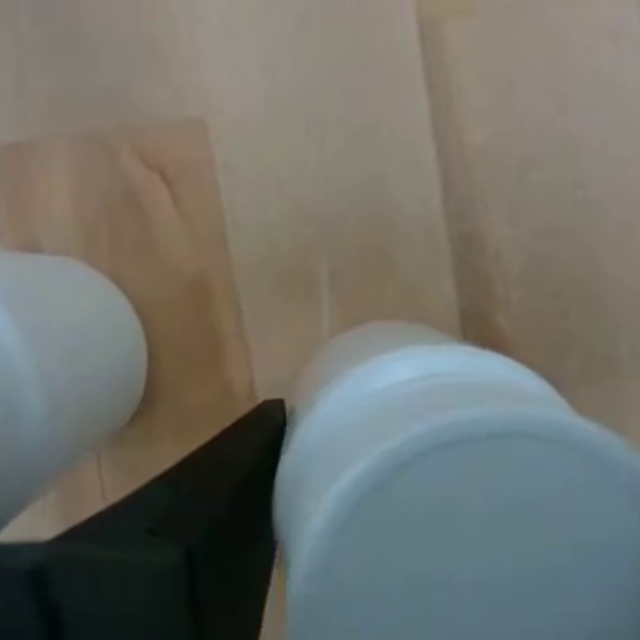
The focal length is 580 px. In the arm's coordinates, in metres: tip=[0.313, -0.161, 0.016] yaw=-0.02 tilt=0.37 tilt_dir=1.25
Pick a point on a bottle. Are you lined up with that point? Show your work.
Bottle: at (488, 480)
Spot straight below the gripper: (402, 429)
Gap right in the image: about -0.003 m
Gap up in the image: about 0.005 m, ignoring height (the point only appears below the landing spot because of the viewpoint)
Image right, in the arm's axes = (cos(yaw), sin(yaw)) = (cos(-0.02), sin(-0.02)) = (1.000, -0.020)
Image up, in the arm's axes = (-sin(yaw), cos(yaw)) = (0.020, 1.000)
Move = gap right * image right + gap up * image up = -0.003 * (1.000, -0.020) + 0.005 * (0.020, 1.000) = (-0.003, 0.005) m
Target = tip + move = (0.313, -0.161) + (-0.003, 0.005) = (0.310, -0.156) m
Length of the move = sqrt((-0.003)^2 + 0.005^2) = 0.006 m
Lined up (within 0.02 m)? 0.006 < 0.02, so yes
